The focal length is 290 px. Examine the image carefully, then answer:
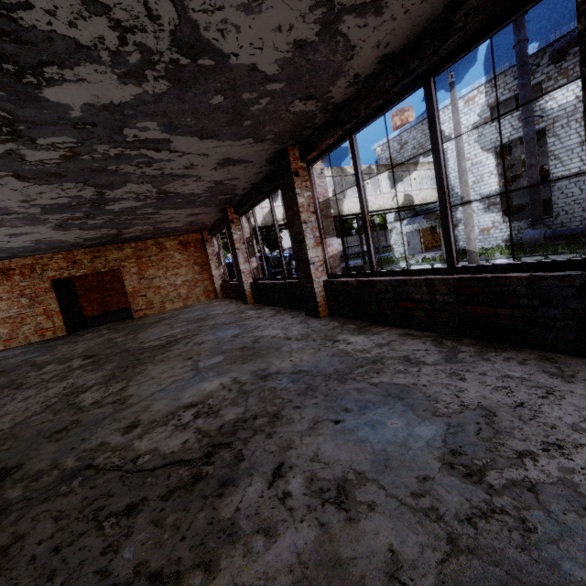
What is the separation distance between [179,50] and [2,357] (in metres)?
10.9

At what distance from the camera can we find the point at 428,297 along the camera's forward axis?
358cm

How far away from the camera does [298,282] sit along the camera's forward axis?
21.5 ft

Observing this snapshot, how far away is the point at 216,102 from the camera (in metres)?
3.44

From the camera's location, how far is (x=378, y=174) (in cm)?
2078

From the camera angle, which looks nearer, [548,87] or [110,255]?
[110,255]

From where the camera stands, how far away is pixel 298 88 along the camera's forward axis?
137 inches

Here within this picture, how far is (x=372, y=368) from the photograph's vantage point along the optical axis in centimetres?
298

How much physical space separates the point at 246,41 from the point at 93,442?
3.82 meters

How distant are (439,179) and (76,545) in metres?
4.15

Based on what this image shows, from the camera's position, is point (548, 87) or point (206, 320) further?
point (548, 87)

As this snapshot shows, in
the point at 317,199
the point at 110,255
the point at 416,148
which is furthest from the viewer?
the point at 416,148

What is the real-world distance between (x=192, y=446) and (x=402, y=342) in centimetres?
251

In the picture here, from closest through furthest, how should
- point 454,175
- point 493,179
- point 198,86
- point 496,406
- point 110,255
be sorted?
point 496,406 < point 198,86 < point 110,255 < point 493,179 < point 454,175

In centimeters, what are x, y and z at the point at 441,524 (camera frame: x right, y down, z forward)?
(65, 102, 129)

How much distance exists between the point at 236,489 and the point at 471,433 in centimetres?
146

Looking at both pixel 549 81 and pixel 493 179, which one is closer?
pixel 549 81

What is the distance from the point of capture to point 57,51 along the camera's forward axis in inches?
90.9

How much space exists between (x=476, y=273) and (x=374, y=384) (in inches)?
65.1

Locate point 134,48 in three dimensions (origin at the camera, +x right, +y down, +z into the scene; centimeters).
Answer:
(-132, -203, 243)

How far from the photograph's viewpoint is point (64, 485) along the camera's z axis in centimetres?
209

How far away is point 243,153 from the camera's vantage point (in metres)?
5.16

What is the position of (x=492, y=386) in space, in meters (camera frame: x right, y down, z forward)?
(1.53, 0.72, 2.24)
